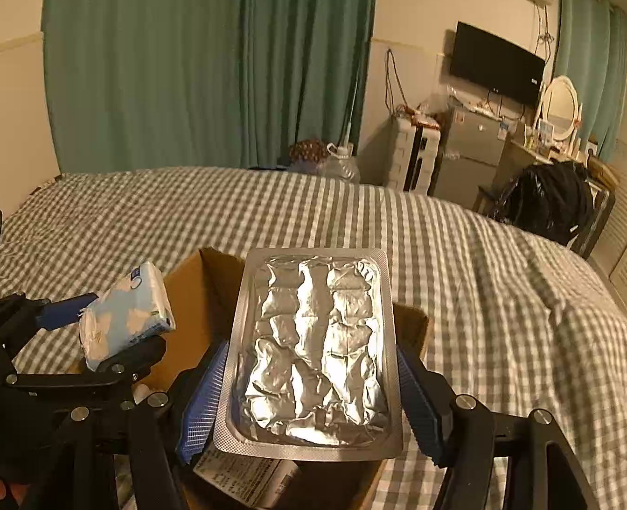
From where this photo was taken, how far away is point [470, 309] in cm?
approx. 31.8 centimeters
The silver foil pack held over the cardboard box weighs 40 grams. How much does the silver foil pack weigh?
40 grams
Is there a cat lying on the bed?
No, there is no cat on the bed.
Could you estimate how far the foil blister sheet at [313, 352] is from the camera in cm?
approx. 10.2 centimeters
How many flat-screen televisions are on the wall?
One
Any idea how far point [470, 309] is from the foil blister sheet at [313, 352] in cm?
approx. 29.4 centimeters
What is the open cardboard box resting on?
The cardboard box is on the bed with the checked cover.
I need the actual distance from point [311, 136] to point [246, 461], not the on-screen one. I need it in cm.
approx. 228.5 centimeters
